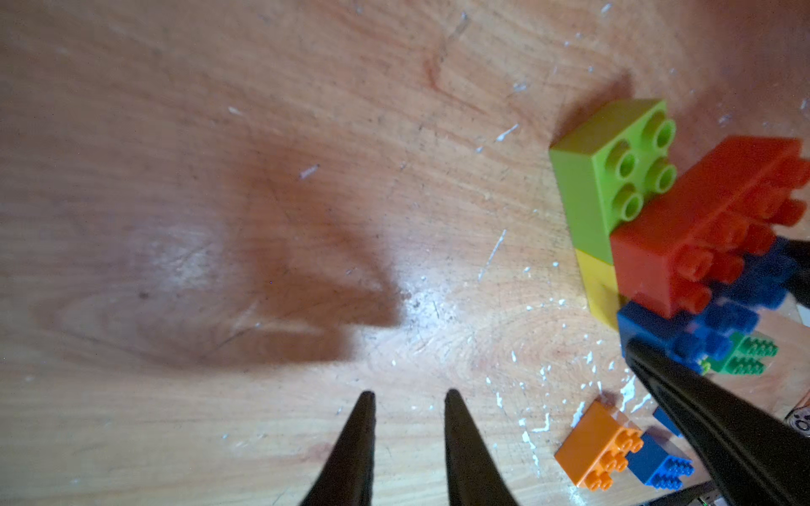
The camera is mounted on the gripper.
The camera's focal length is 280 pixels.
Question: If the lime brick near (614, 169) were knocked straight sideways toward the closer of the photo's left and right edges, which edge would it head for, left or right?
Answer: right

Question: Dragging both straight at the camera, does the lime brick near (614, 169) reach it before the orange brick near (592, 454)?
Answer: yes

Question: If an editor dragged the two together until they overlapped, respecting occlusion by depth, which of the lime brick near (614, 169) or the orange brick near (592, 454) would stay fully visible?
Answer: the lime brick

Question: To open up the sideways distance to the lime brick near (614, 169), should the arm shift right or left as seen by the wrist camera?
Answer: left

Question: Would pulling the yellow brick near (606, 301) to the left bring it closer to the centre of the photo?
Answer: yes

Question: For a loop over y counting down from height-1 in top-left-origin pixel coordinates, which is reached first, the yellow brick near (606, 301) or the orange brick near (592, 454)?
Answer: the orange brick

